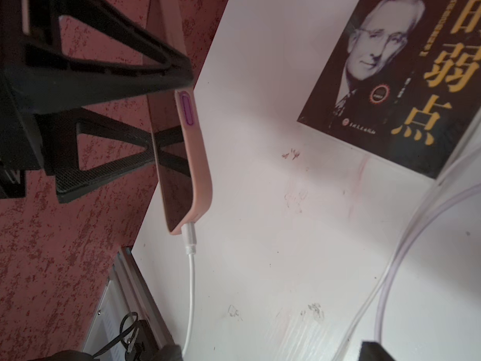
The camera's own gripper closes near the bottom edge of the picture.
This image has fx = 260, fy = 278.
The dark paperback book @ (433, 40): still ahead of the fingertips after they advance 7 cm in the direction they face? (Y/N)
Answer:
Y
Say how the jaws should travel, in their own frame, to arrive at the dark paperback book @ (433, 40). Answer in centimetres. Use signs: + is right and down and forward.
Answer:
+12.2, -10.7, +16.4
